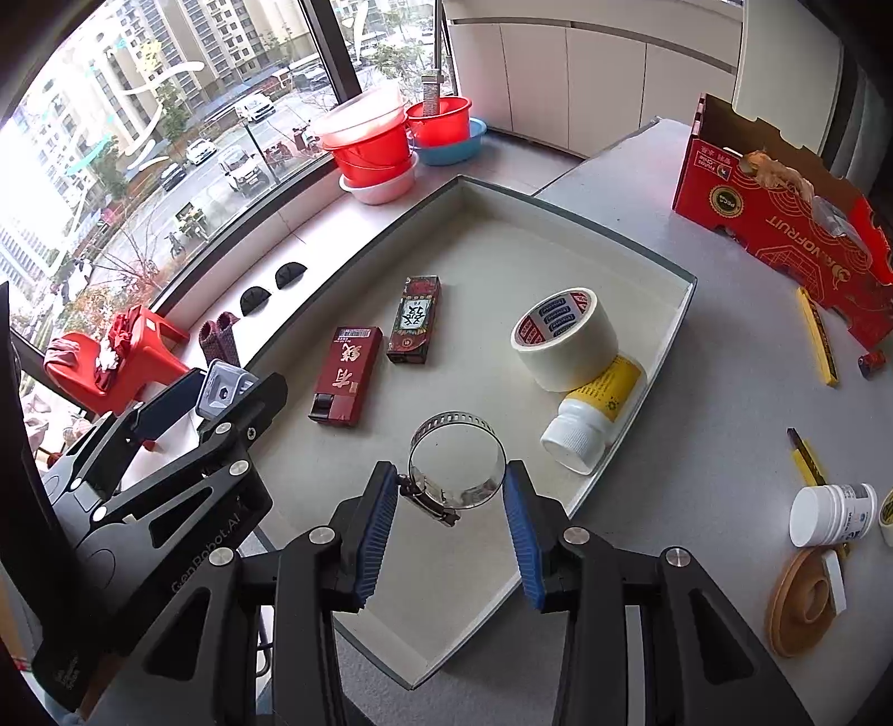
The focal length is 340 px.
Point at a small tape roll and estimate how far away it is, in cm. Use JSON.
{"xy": [565, 339], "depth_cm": 14.9}
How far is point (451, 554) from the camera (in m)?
0.167
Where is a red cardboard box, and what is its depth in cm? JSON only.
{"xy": [342, 384], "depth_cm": 20.7}
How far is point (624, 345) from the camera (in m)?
0.201
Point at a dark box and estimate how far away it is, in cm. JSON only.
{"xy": [407, 346], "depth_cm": 21.1}
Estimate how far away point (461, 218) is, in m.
0.275
